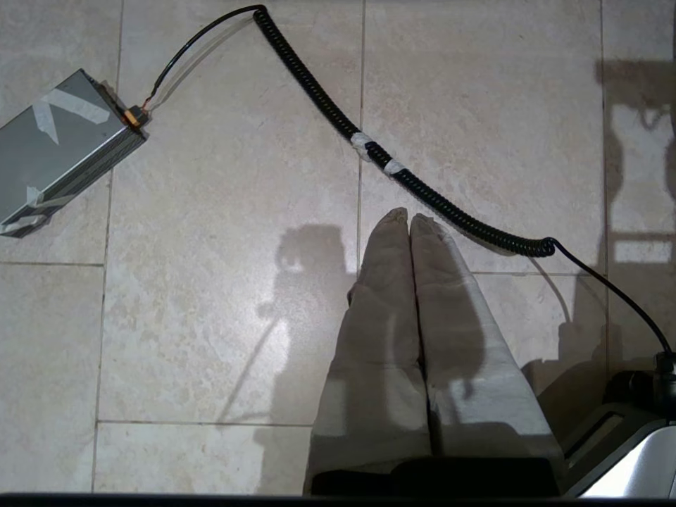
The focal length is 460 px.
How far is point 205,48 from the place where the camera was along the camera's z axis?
639 mm

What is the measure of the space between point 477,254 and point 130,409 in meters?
0.49

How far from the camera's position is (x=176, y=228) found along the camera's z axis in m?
0.62

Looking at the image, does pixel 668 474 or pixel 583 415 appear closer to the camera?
pixel 668 474

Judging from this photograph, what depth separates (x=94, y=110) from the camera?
0.58 metres

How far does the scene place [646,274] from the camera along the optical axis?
0.58 m

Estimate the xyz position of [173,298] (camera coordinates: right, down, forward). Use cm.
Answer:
(-21.4, 5.9, 61.6)

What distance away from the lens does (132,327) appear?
2.023ft

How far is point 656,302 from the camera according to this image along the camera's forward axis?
0.58 meters

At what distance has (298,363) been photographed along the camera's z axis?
0.60 metres

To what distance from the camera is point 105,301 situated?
24.44 inches

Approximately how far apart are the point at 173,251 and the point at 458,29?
48.7cm

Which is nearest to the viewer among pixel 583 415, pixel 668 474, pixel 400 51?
pixel 668 474

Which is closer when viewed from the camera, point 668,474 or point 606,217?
point 668,474

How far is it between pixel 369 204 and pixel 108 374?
0.41m

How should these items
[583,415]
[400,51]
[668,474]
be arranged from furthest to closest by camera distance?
[400,51] → [583,415] → [668,474]

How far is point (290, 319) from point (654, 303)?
480 mm

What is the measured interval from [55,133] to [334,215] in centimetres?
35.3

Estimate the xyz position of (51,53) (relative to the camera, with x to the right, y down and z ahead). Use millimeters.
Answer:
(-387, -271, 646)

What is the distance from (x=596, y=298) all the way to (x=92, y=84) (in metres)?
0.69

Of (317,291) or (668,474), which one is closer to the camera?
(668,474)

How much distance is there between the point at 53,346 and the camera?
0.62 m

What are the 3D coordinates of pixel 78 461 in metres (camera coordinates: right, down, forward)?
(-0.333, 0.268, 0.608)
